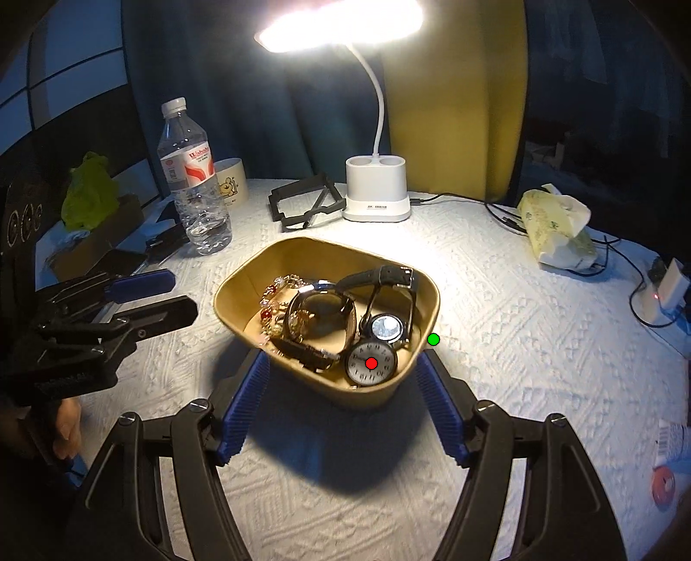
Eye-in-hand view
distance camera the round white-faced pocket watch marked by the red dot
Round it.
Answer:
The distance from the camera to the round white-faced pocket watch marked by the red dot is 0.19 m.
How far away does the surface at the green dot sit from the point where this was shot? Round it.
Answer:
The z-distance from the camera to the surface at the green dot is 0.22 m.
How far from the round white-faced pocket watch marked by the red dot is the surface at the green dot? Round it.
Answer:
The surface at the green dot and the round white-faced pocket watch marked by the red dot are 0.06 m apart.
